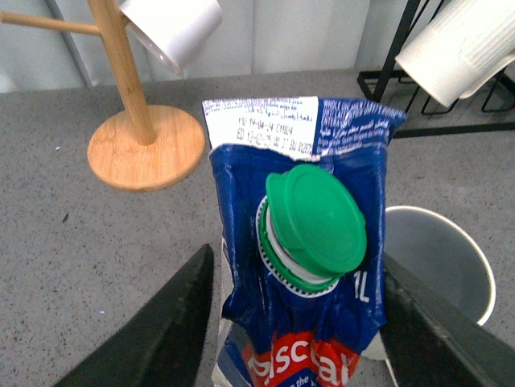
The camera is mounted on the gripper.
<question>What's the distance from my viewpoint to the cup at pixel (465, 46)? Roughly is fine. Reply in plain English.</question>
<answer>Its depth is about 30 cm.</answer>
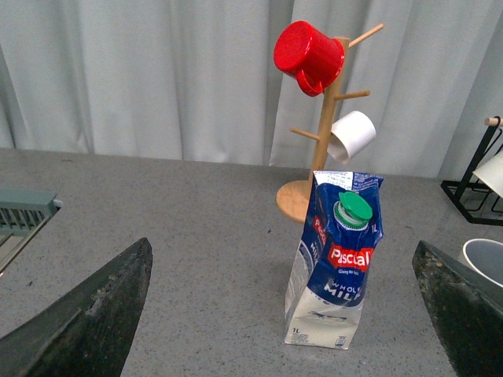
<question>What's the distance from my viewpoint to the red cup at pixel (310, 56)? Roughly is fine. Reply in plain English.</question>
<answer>Its depth is about 39 cm.</answer>
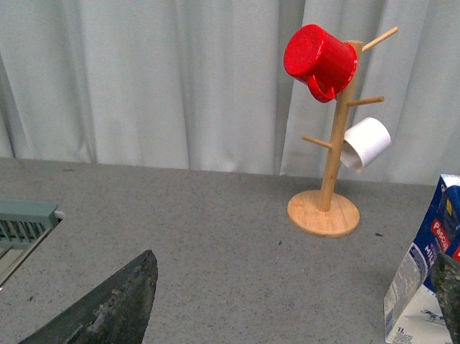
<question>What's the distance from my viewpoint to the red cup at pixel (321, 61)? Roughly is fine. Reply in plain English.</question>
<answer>Its depth is about 39 cm.</answer>
